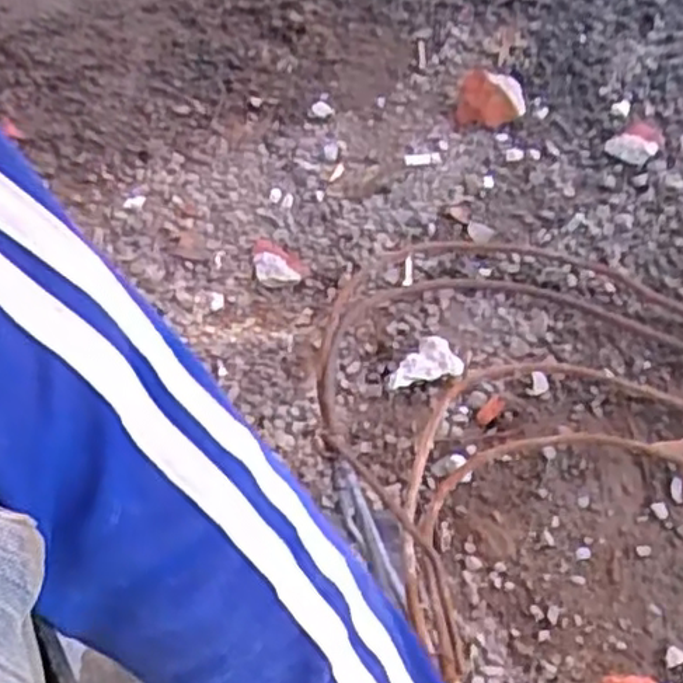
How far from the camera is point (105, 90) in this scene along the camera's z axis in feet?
2.677

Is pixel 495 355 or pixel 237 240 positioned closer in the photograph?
pixel 495 355

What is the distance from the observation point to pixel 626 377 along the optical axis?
1.983 feet

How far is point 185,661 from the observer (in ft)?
0.853

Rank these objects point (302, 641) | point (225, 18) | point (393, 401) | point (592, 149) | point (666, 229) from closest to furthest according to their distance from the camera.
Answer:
point (302, 641) → point (393, 401) → point (666, 229) → point (592, 149) → point (225, 18)

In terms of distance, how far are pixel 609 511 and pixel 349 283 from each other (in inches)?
10.00

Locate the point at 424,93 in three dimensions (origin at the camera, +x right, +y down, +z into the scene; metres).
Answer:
(0.075, -0.223, 0.811)

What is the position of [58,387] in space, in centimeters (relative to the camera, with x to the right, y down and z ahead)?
(-6.4, 1.1, 20.4)

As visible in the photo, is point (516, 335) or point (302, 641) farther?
point (516, 335)

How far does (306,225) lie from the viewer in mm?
720

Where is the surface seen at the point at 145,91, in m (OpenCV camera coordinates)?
(-0.173, -0.221, 0.808)

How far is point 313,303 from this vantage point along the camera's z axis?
0.664 m

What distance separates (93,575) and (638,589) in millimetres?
378

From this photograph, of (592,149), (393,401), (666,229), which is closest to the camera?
(393,401)

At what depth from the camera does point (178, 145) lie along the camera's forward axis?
771 mm

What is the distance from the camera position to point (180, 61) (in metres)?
0.835

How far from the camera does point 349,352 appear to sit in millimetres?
635

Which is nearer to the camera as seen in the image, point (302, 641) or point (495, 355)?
point (302, 641)

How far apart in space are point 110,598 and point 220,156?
57.0cm

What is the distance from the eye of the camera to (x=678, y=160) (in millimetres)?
729

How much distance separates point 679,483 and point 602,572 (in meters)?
0.082

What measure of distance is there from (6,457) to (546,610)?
1.287 feet

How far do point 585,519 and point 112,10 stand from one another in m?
0.653
